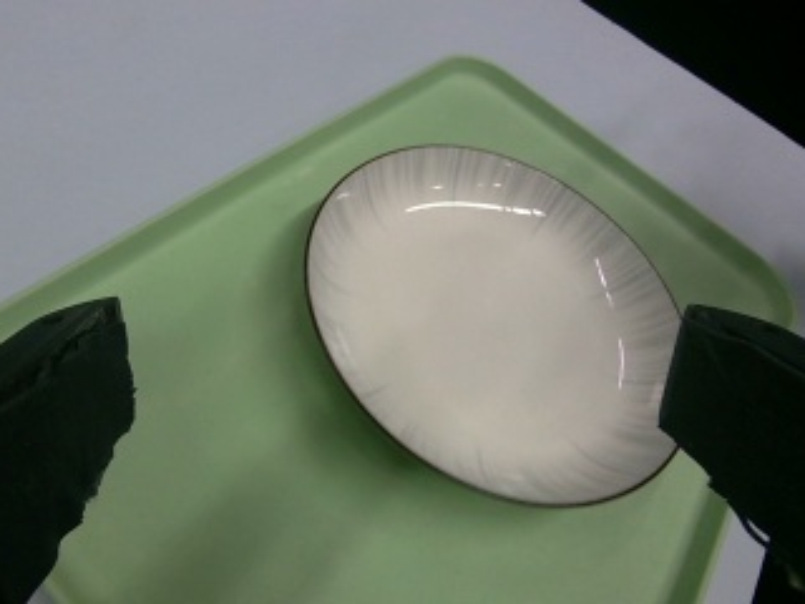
**Does the plate seen at (494, 308) measure less than 40 cm from side to side? (yes/no)**
yes

**Which is the far one, the plate seen at (494, 308) or the tray seen at (267, 504)?**
the plate

